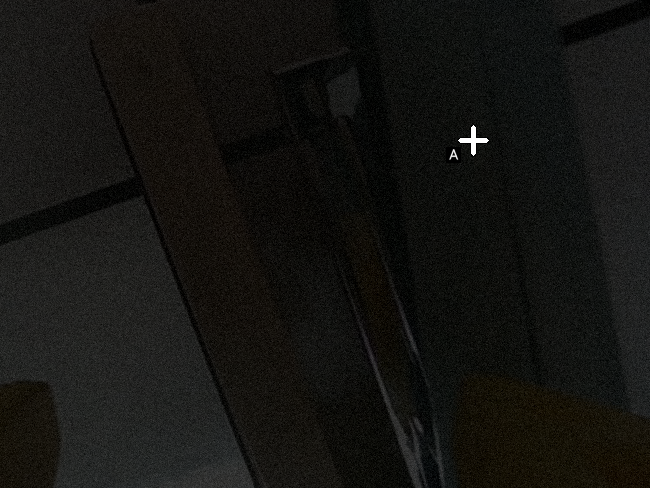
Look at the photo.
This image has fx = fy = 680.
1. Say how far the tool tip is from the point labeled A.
1.9 inches.
